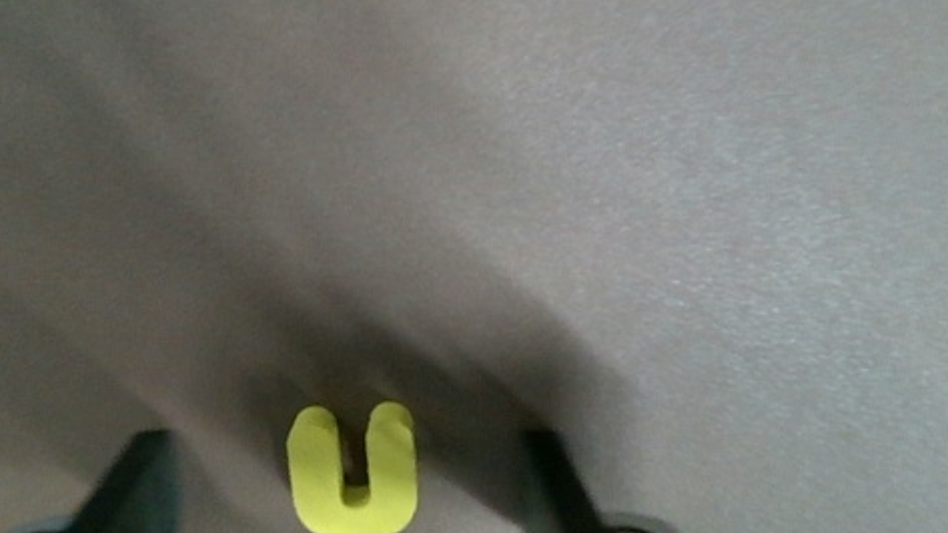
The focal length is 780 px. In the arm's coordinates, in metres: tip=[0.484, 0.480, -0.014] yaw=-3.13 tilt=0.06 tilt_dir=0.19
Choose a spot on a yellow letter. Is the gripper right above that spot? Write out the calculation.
Yellow letter: at (353, 519)
Where the gripper would land: (346, 453)
Gap right in the picture ~ 0.003 m
Gap up in the picture ~ -0.003 m
Picture right, in the arm's axes = (cos(yaw), sin(yaw)) = (cos(-3.13), sin(-3.13)) = (-1.000, -0.012)
Picture up, in the arm's axes = (-sin(yaw), cos(yaw)) = (0.012, -1.000)
Move = gap right * picture right + gap up * picture up = 0.003 * (-1.000, -0.012) + (-0.003) * (0.012, -1.000) = (-0.003, 0.003) m
Target = tip + move = (0.484, 0.480) + (-0.003, 0.003) = (0.481, 0.483) m
Length of the move = sqrt((-0.003)**2 + 0.003**2) = 0.004 m
Lined up (within 0.02 m)? 0.004 < 0.02, so yes
